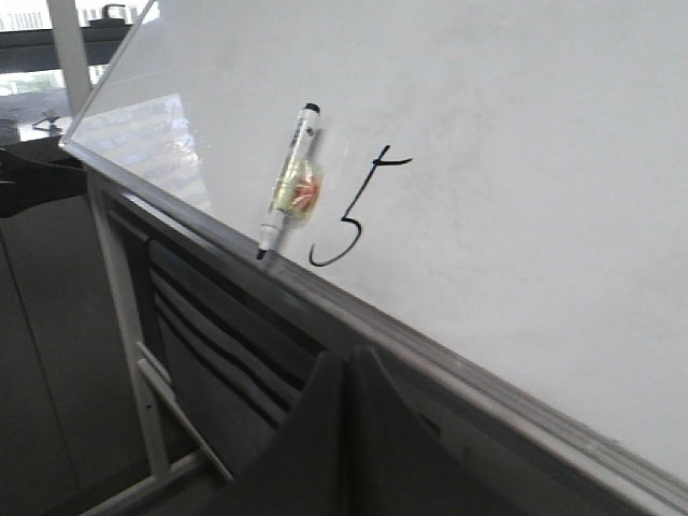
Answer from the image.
What depth would a depth sensor at the camera report for pixel (182, 231)? I need it in centimeters. Reply in plain English. Pixel (182, 231) sits about 52.2 cm away.
What depth would a depth sensor at the camera report for pixel (267, 390)? I need it in centimeters. Reply in plain English. Pixel (267, 390) sits about 56.0 cm away.
What depth would a depth sensor at the camera report for pixel (216, 454)? I need it in centimeters. Reply in plain English. Pixel (216, 454) sits about 79.0 cm away.
What depth would a depth sensor at the camera report for pixel (248, 328)? I need it in centimeters. Reply in plain English. Pixel (248, 328) sits about 55.4 cm away.
What depth would a depth sensor at the camera report for pixel (4, 404)? I need it in centimeters. Reply in plain English. Pixel (4, 404) sits about 95.1 cm away.
